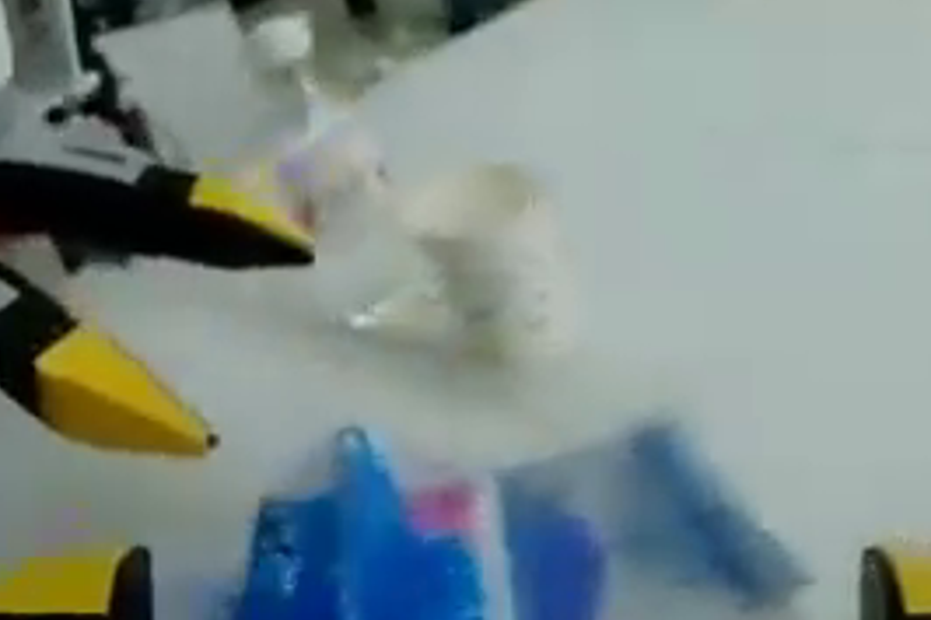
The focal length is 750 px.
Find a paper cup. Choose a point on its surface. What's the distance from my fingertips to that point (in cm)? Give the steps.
Where the fingertips would meet: at (558, 539), depth: about 12.8 cm
Paper cup: at (488, 232), depth: about 32.3 cm
Forward = object depth - fingertip depth = 32.3 - 12.8 = 19.5 cm
Right of the fingertips: about -1.5 cm
Down from the fingertips: about -5.7 cm
Straight-line distance = sqrt(forward^2 + right^2 + down^2) = sqrt(19.5^2 + (-1.5)^2 + (-5.7)^2) = 20.4 cm
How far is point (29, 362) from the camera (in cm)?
16.6
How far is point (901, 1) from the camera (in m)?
0.70
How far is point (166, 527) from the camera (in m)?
0.32
